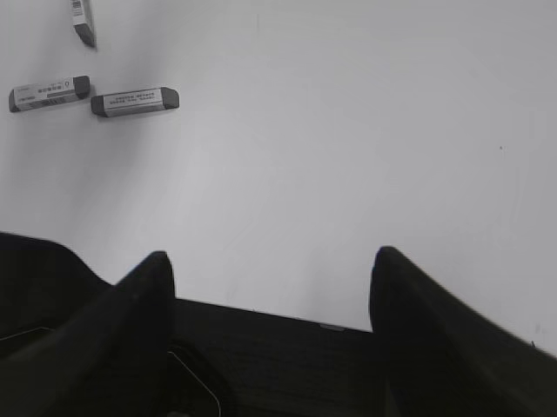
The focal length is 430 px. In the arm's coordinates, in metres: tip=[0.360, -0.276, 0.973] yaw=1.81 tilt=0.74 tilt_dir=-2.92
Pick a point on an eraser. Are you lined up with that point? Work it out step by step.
Eraser: at (33, 95)
Spot straight below the gripper: (268, 310)
Offset right in the picture ≈ -0.178 m
Offset up in the picture ≈ 0.161 m
Picture right, in the arm's axes = (cos(yaw), sin(yaw)) = (cos(1.81), sin(1.81)) = (-0.237, 0.972)
Picture up, in the arm's axes = (-sin(yaw), cos(yaw)) = (-0.972, -0.237)
Move = offset right · picture right + offset up · picture up = -0.178 · (-0.237, 0.972) + 0.161 · (-0.972, -0.237) = (-0.114, -0.211) m
New position = tip + move = (0.360, -0.276) + (-0.114, -0.211) = (0.246, -0.487) m
Distance to move = √((-0.114)² + (-0.211)²) = 0.240 m
Lined up (within 0.02 m)? 0.240 ≥ 0.02, so no
